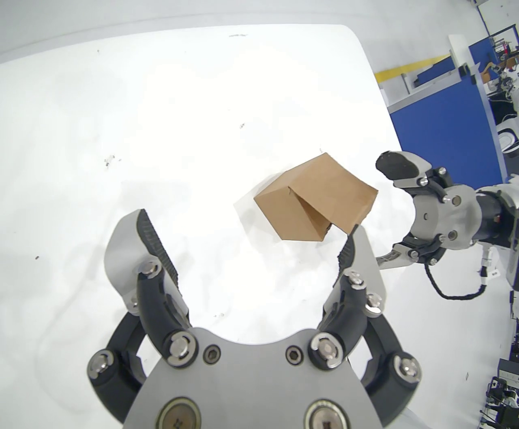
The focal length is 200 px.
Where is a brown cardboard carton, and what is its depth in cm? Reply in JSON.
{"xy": [314, 196], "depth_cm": 21.4}
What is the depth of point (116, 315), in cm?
19.6
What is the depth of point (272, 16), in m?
1.246
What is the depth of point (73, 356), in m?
0.175
